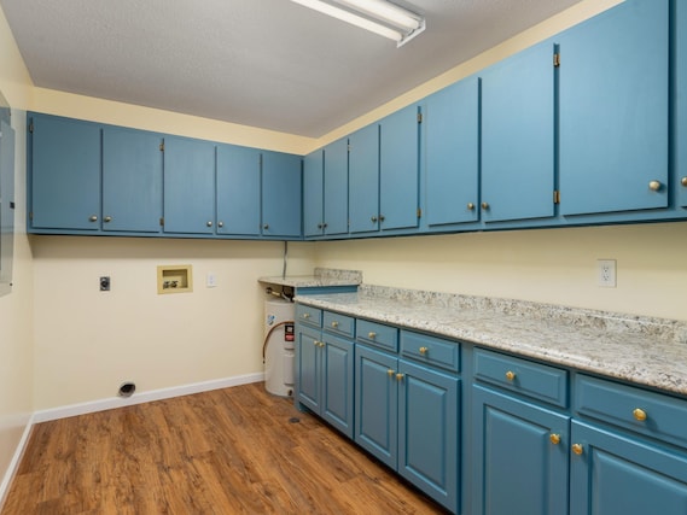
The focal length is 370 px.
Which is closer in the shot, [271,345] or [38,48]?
[38,48]

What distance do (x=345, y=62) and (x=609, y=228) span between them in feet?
5.98

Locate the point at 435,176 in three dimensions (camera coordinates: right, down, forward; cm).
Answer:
(54, -47, 218)

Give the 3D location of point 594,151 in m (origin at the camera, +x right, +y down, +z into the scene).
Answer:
(1.00, -0.42, 1.48)

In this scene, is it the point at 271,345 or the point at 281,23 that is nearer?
the point at 281,23

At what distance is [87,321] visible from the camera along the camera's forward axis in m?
3.03

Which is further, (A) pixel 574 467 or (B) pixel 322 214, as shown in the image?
(B) pixel 322 214

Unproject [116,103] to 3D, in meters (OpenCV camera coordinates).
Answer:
(-1.87, -1.27, 3.11)

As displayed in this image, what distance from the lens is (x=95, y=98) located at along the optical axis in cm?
302

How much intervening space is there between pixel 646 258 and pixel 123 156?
3.35 m

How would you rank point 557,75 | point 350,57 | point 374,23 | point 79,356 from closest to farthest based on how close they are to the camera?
1. point 557,75
2. point 374,23
3. point 350,57
4. point 79,356

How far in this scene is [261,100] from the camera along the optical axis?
3.08 meters

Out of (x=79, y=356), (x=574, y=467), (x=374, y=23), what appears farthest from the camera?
(x=79, y=356)

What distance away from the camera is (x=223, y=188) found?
10.8 feet

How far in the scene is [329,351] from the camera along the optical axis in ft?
8.55

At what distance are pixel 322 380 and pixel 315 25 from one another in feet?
7.37

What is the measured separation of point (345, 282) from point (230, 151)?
1.55 metres

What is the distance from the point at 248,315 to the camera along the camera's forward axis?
3.74 m

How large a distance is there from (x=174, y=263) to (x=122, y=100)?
1399 millimetres

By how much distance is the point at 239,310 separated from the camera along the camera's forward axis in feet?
12.1

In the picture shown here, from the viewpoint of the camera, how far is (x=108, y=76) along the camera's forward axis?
267cm

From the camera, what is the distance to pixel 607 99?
4.71ft

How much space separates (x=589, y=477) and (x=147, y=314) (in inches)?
127
